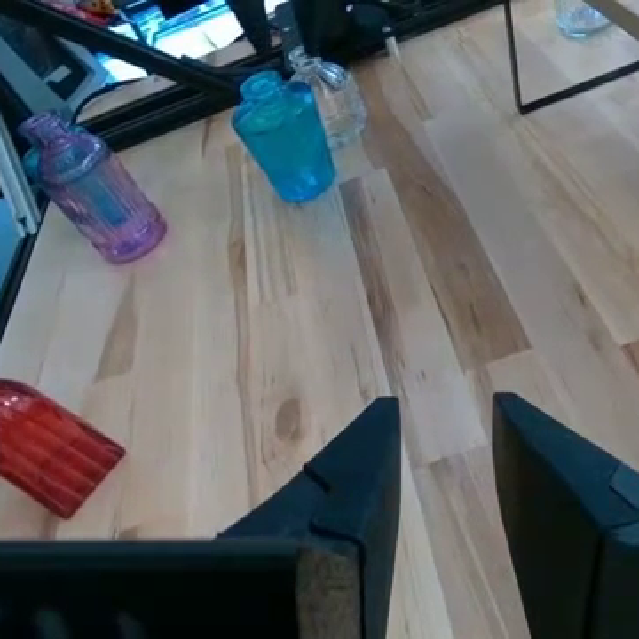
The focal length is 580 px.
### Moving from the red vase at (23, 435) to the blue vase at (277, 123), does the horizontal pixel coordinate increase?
Yes.

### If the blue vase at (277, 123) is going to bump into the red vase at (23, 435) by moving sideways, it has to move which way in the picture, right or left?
Left.

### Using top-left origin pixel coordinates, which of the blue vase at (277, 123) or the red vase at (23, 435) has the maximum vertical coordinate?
The red vase.

